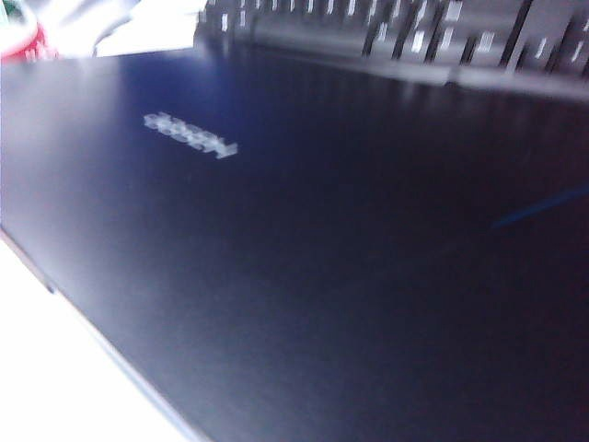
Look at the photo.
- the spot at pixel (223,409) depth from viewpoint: 8.2 centimeters.
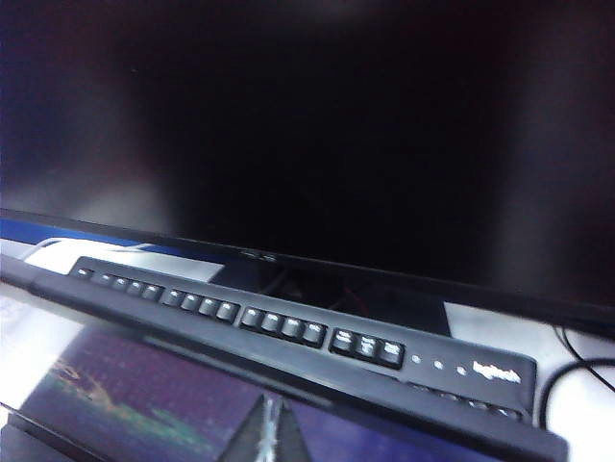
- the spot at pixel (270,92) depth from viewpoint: 22.8 centimeters.
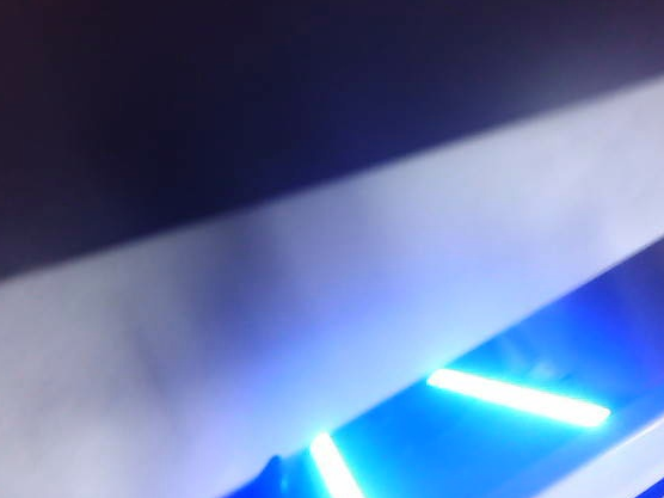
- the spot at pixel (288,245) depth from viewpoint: 20.7 centimeters.
